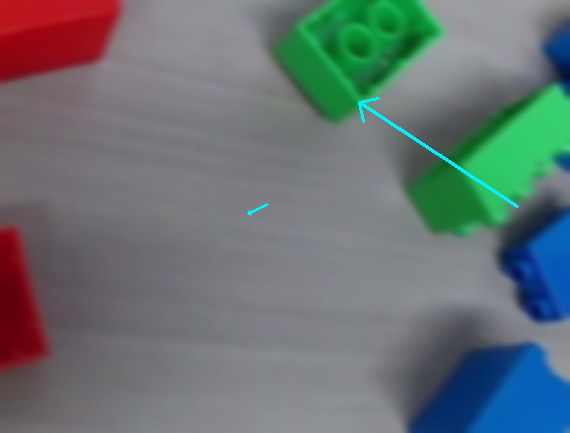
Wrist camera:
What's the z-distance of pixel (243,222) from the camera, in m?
0.210 metres
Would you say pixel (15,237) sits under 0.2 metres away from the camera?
yes
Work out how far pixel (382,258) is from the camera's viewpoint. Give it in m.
0.228 metres
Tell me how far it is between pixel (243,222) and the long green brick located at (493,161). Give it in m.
0.081 metres
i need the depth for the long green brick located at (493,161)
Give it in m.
0.217 metres
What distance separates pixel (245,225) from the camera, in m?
0.210 metres
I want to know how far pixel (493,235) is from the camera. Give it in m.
0.253 metres
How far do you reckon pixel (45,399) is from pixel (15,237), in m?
0.045 metres
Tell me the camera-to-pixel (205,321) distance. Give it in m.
0.197 metres
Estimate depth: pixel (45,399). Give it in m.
0.172 metres
